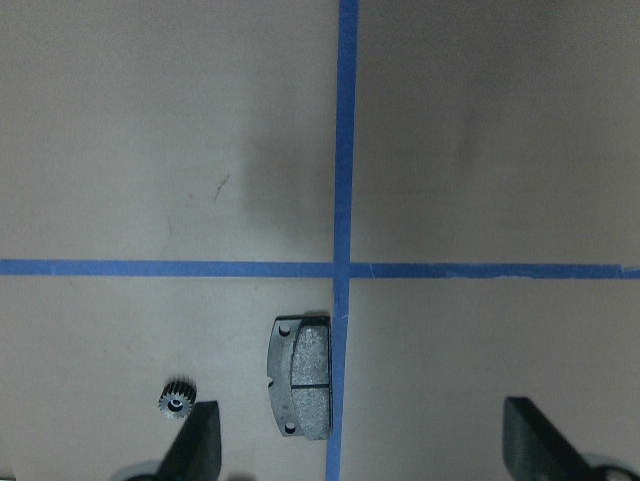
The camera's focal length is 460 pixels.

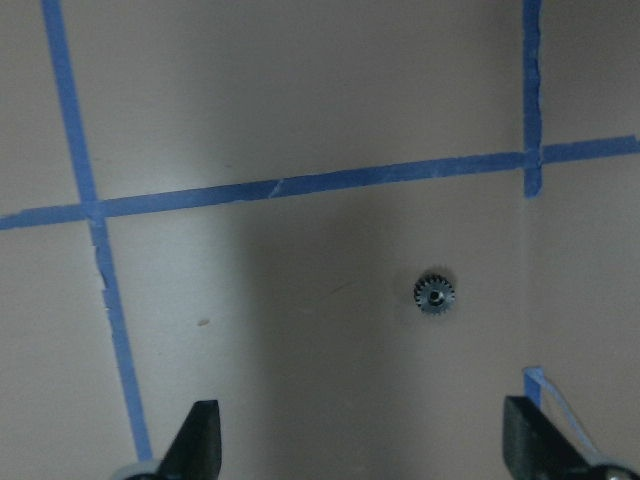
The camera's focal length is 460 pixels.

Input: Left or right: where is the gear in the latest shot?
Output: right
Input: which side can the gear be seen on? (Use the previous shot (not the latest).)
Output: left
